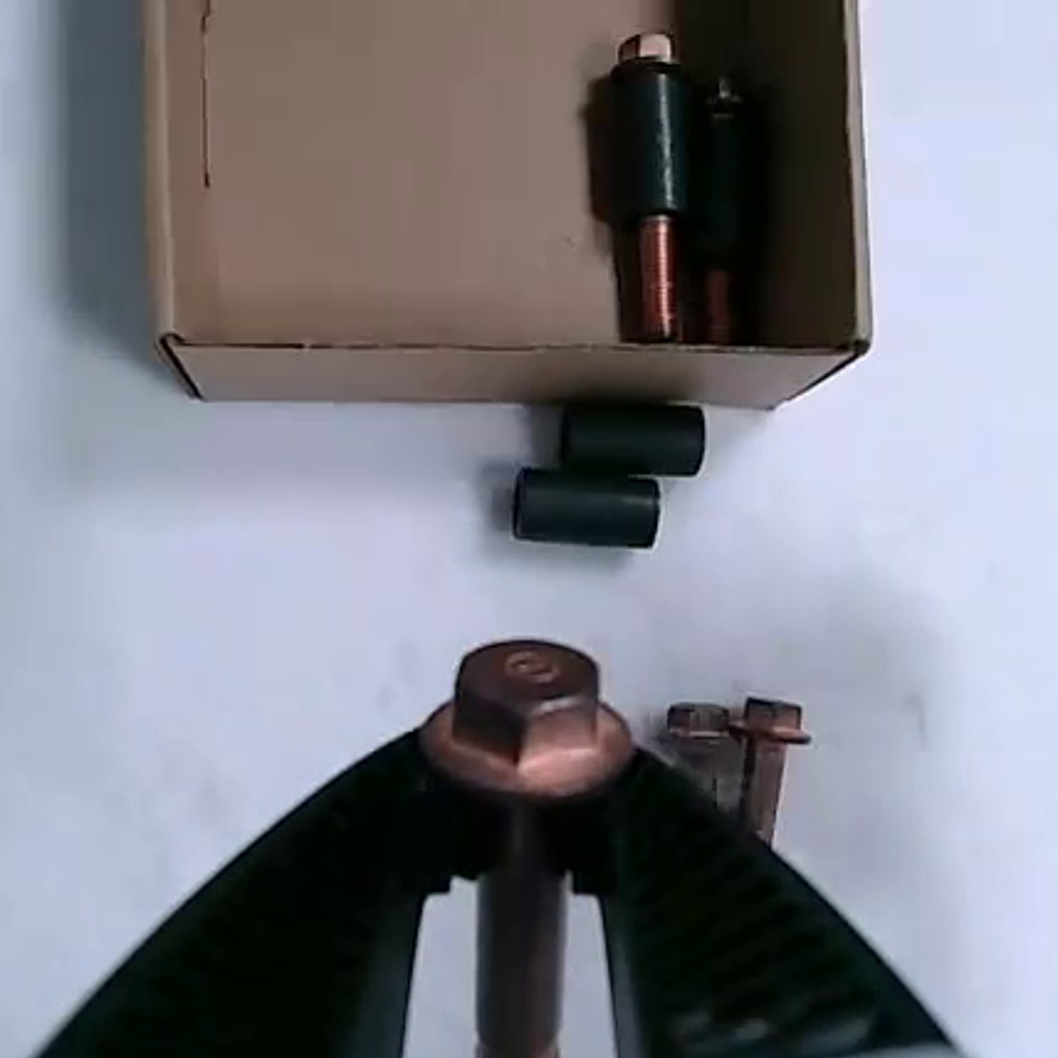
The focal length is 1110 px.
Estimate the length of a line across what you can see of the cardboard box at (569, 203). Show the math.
True span ≈ 16.2 cm
Endpoints: (149, 203), (863, 203)
Span in pixels = 863 - 149 = 714 px
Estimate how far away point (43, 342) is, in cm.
27.4
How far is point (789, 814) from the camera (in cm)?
29.5
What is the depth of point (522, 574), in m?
0.289
